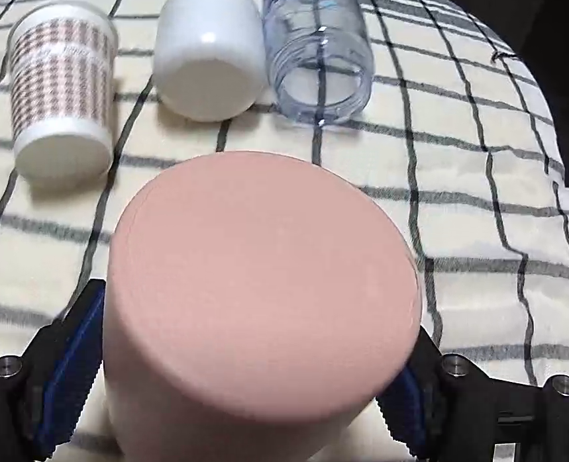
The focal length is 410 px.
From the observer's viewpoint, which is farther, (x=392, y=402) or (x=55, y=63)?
(x=55, y=63)

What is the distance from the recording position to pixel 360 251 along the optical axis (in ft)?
0.249

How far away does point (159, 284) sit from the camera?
6.3cm

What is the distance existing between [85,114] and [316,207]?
141 millimetres

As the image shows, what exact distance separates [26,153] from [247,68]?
12.0 centimetres

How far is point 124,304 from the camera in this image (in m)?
0.061

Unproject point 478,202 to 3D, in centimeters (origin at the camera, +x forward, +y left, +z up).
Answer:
(22.9, -11.9, 1.4)

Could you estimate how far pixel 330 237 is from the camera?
0.076m

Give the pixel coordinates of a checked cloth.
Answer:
[456, 188]

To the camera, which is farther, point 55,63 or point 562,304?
point 562,304

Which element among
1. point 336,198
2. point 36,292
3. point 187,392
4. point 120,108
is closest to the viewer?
point 187,392

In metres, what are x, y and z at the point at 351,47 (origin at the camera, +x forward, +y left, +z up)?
(0.205, -0.039, 0.098)

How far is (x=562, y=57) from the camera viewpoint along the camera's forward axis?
0.680 metres

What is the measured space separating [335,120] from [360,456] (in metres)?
0.187

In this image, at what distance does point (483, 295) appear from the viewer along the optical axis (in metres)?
0.195

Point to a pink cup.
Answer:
(258, 308)

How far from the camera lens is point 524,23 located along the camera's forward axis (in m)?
0.782

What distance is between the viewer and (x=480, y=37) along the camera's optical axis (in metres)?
0.343
